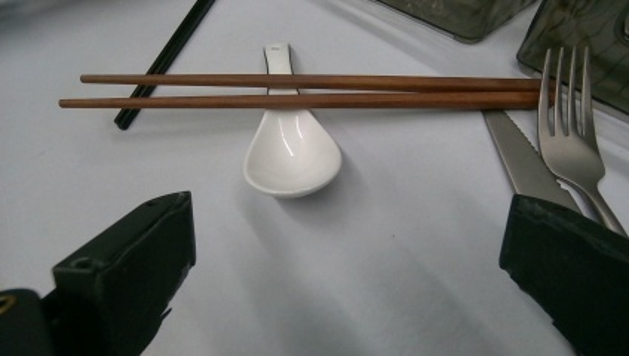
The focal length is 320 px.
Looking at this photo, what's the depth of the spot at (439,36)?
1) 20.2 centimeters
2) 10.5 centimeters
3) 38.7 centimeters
1
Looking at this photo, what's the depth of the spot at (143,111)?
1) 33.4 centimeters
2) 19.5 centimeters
2
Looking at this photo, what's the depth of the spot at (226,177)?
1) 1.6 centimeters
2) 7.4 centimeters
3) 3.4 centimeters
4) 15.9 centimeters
4
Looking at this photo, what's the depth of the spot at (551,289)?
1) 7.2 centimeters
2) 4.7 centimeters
1
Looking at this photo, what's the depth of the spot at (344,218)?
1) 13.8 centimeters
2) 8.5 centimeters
1
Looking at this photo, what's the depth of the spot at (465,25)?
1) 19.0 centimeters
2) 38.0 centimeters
1
